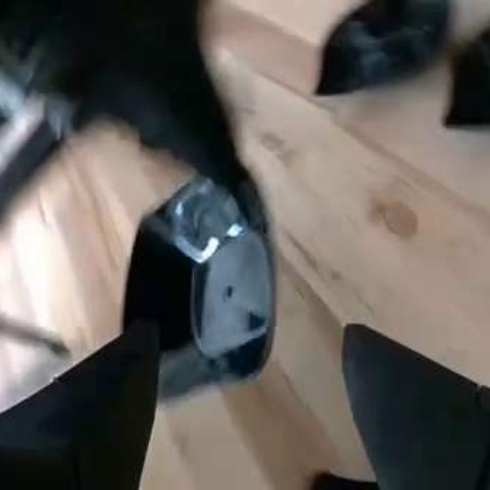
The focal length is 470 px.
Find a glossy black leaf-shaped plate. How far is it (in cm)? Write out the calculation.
Pixel: (385, 41)
Edges: (324, 47), (442, 47)
Size in the image = 442 − 324 = 118 px
True size ≈ 8.1 cm
Distance = focal length × true size ÷ size in the image = 470 × 8.1 ÷ 118 = 32.3 cm
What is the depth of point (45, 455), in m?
0.050
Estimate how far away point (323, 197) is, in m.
0.319
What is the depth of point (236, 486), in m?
0.268
